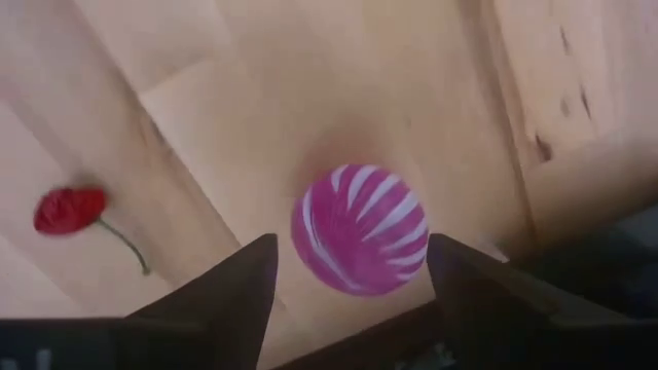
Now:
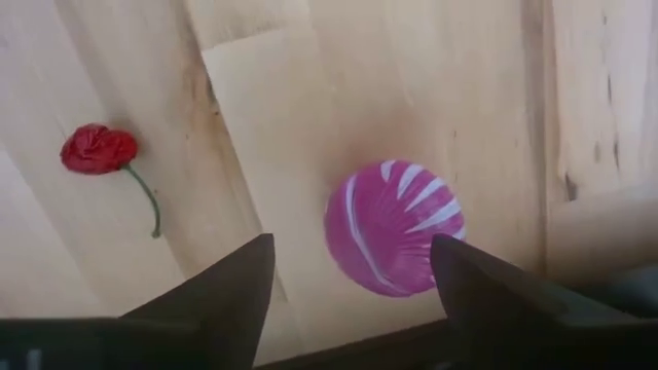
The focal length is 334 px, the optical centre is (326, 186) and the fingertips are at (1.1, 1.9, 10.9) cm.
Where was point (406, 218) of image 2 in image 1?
[360, 226]
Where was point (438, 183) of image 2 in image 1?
[392, 181]
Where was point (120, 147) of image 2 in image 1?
[85, 204]
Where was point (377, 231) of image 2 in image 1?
[337, 243]
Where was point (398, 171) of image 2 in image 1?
[347, 179]
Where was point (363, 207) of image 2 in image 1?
[320, 221]
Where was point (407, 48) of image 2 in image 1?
[339, 48]
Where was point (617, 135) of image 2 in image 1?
[583, 85]
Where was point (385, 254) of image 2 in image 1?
[348, 262]
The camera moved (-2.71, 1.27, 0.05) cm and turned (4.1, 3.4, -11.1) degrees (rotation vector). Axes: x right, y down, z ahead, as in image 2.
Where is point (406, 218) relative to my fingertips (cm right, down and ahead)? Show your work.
Match in image 1: (360, 226)
Lens distortion: small
Corrected for the turn = (360, 226) rotated by (-4.1, -3.4, 11.1) degrees = (330, 254)
Parallax in x = 330 - 406 = -76 px
Pixels from centre = 330 - 326 = 4 px
Depth = (focal length * move right - pixels from centre * move ahead) / parallax = (334 * (-2.71) - 4 * 0.05) / (-76) = (-905.14 - 0.2) / (-76) = -905.34 / (-76) = 11.9 cm
Right of the camera = (x - centre x) * depth / focal length = (406 - 326) * 11.9 / 334 = 2.9 cm
Down from the camera = (y - centre y) * depth / focal length = (218 - 186) * 11.9 / 334 = 1.1 cm
Offset = (right, down, depth) - fingertips = (2.9, 1.1, 11.9) - (1.1, 1.9, 10.9) = (1.8, -0.8, 1.0) cm
Would closing now pinch that exact spot? maybe
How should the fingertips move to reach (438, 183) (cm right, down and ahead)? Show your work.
Match in image 1: (392, 181)
Lens distortion: small
Corrected for the turn = (392, 181) rotated by (-4.1, -3.4, 11.1) degrees = (369, 216)
Parallax in x = 369 - 438 = -69 px
Pixels from centre = 369 - 326 = 43 px
Depth = (focal length * move right - pixels from centre * move ahead) / parallax = (334 * (-2.71) - 43 * 0.05) / (-69) = (-905.14 - 2.15) / (-69) = -907.29 / (-69) = 13.1 cm
Right of the camera = (x - centre x) * depth / focal length = (438 - 326) * 13.1 / 334 = 4.4 cm
Down from the camera = (y - centre y) * depth / focal length = (183 - 186) * 13.1 / 334 = -0.1 cm
Offset = (right, down, depth) - fingertips = (4.4, -0.1, 13.1) - (1.1, 1.9, 10.9) = (3.3, -2.0, 2.2) cm
Would closing now pinch that exact spot? no
